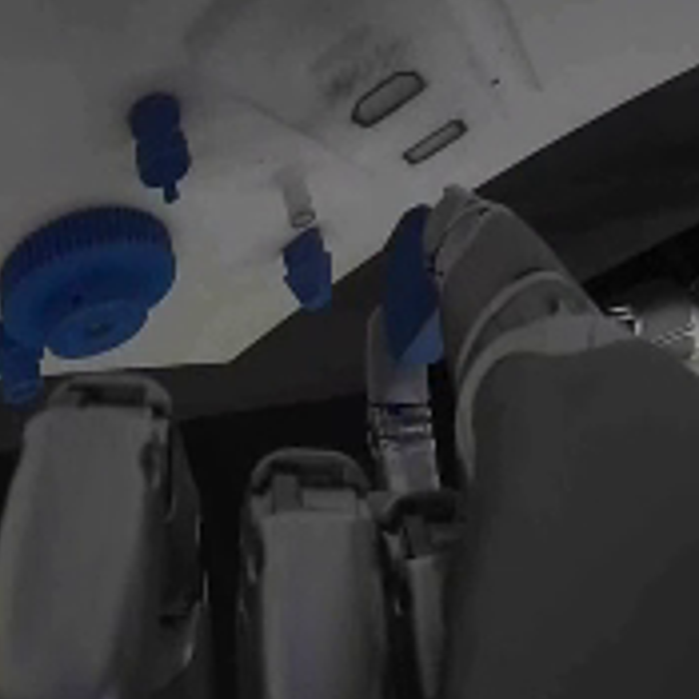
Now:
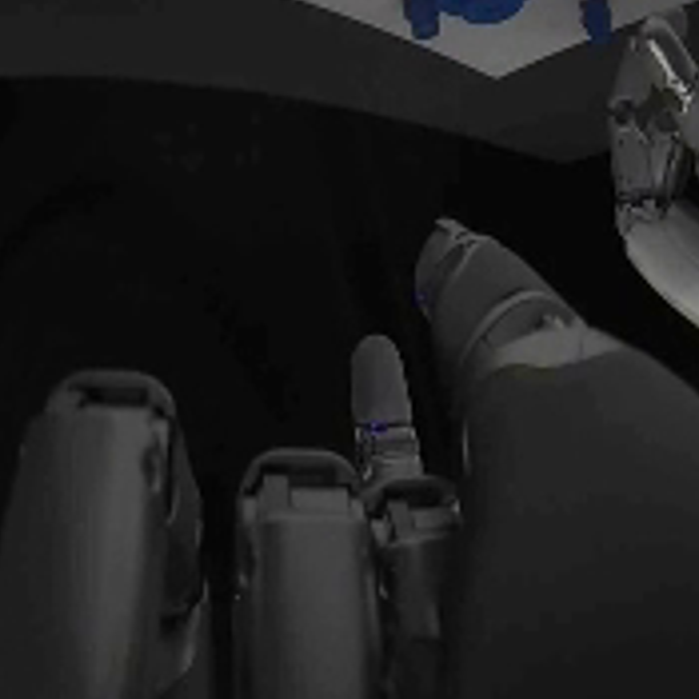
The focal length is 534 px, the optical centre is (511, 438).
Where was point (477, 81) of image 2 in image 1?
[204, 371]
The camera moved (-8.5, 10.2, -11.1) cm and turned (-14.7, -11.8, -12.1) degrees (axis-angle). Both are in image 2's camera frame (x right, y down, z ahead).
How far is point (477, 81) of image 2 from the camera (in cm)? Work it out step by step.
Match in image 1: (204, 371)
Lens distortion: too large to triangulate
Depth by eye ≈ 43.7 cm
